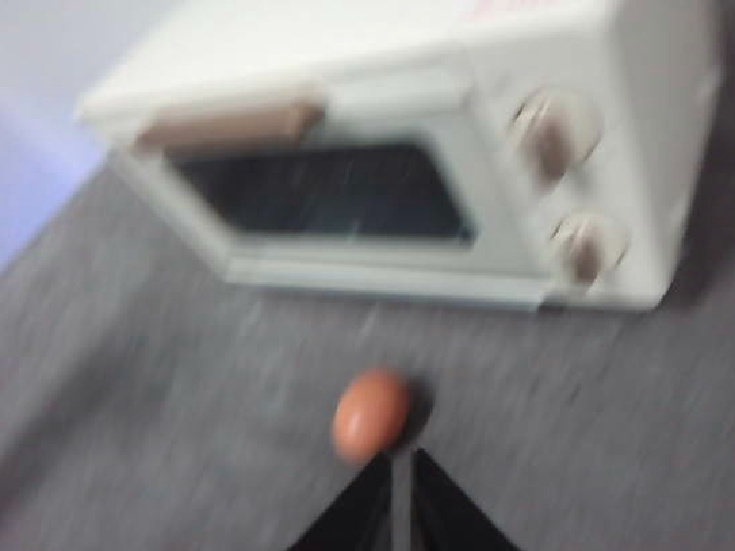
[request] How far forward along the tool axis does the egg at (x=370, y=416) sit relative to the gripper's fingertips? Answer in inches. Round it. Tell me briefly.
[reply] About 8 inches, forward only.
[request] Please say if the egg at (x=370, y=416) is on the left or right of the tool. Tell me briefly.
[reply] Left, that's it.
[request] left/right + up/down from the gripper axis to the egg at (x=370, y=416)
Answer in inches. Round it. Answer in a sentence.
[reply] The gripper should go 1 inch to the left and 4 inches down.
